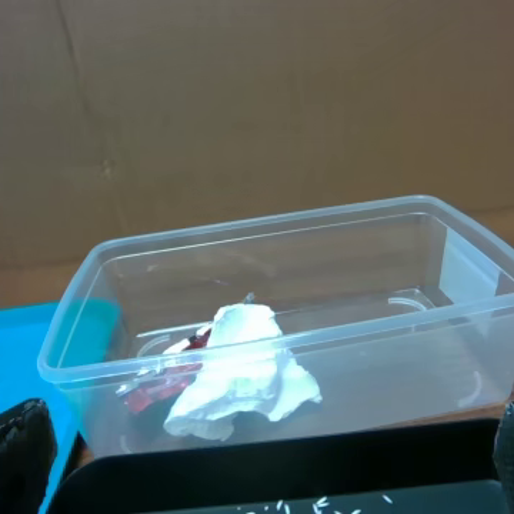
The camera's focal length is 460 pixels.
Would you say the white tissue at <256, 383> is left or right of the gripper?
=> Left.
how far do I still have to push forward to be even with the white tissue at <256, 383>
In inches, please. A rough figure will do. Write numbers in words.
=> Six inches.
